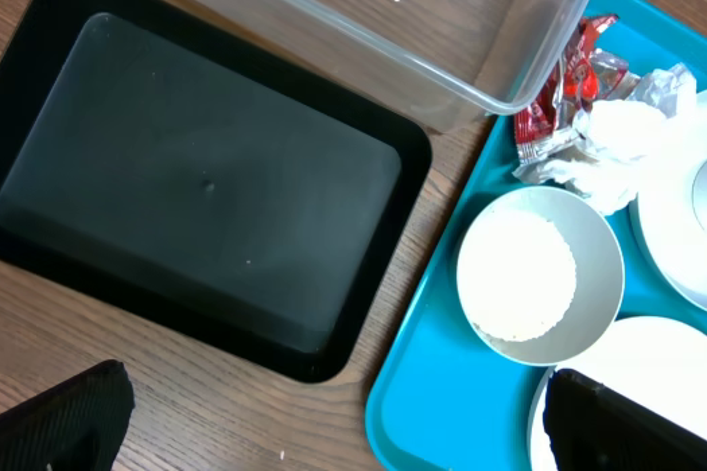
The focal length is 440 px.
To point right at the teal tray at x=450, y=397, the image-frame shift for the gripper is down.
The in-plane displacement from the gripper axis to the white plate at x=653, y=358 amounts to 25cm to the right and 17cm down.
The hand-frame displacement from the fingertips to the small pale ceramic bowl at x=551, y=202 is 15cm to the right, 5cm down and 22cm forward.
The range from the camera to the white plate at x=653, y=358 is 34cm.
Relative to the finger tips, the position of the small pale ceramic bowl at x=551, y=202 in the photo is higher.
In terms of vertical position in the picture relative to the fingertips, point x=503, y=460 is further down.
